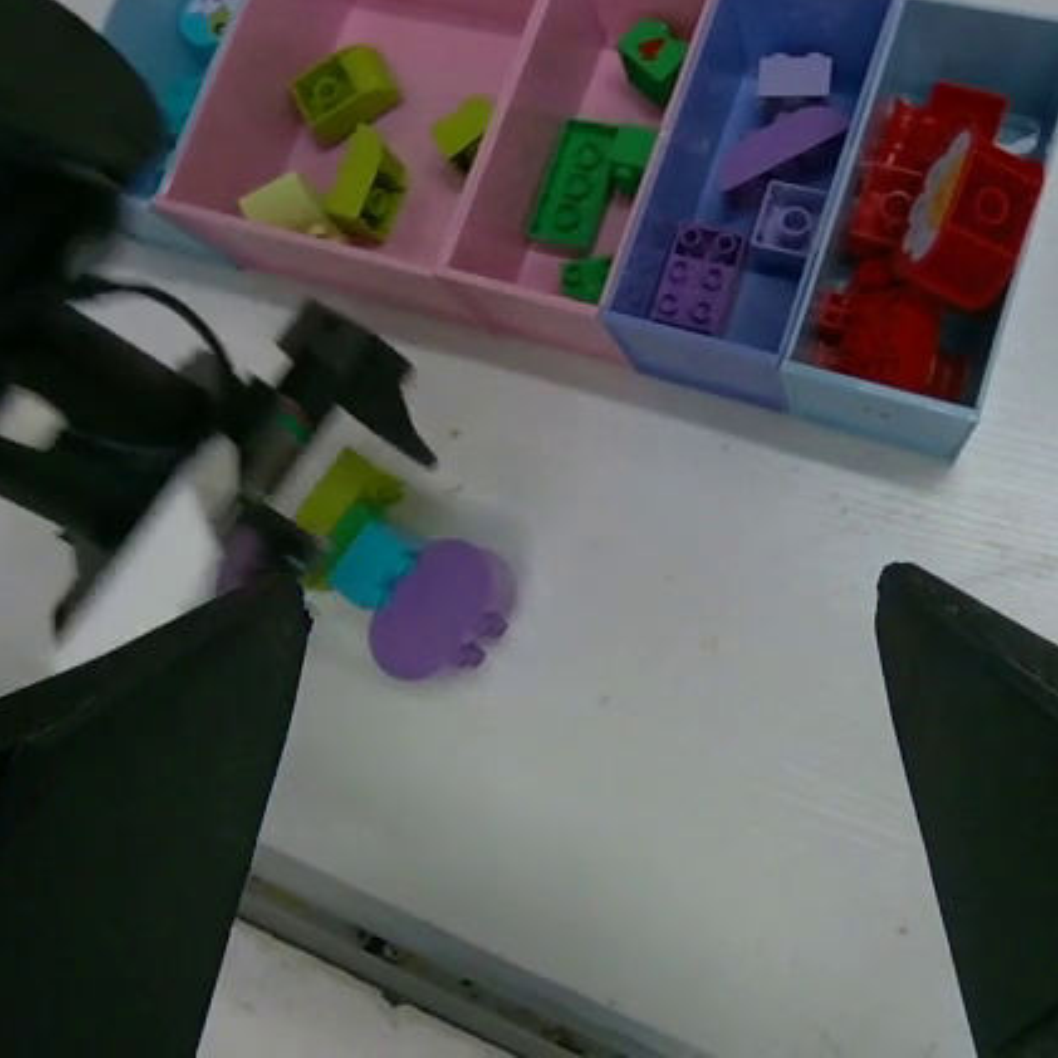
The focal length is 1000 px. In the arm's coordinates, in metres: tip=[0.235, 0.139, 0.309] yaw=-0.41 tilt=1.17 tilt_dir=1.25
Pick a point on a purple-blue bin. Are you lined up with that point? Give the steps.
Purple-blue bin: pixel (765, 13)
Going straight down, the gripper lands at: (752, 693)
Gap right in the image ≈ 0.024 m
Gap up in the image ≈ 0.286 m
Image right, in the arm's axes = (cos(yaw), sin(yaw)) = (cos(-0.41), sin(-0.41)) = (0.917, -0.399)
Image up, in the arm's axes = (-sin(yaw), cos(yaw)) = (0.399, 0.917)
Move = gap right * image right + gap up * image up = 0.024 * (0.917, -0.399) + 0.286 * (0.399, 0.917) = (0.136, 0.253) m
New position = tip + move = (0.235, 0.139) + (0.136, 0.253) = (0.371, 0.392) m
Distance to move = sqrt(0.136^2 + 0.253^2) = 0.287 m
Lined up (within 0.02 m)? 0.287 >= 0.02, so no
